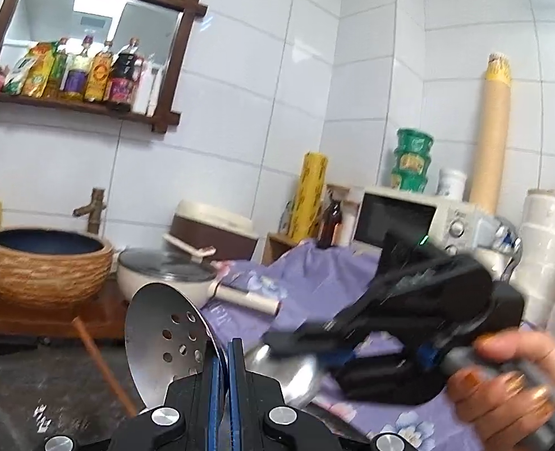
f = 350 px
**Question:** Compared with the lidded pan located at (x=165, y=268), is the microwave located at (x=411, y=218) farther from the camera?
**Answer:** yes

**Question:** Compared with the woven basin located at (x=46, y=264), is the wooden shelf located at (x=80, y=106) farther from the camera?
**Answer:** yes

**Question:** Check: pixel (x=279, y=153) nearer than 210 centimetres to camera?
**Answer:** yes

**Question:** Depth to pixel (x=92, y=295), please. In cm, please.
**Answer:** 79.8 centimetres

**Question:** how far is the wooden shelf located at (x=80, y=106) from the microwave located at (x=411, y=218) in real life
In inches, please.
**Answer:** 43.5 inches

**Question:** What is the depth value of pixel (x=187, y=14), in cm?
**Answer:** 108.5 centimetres

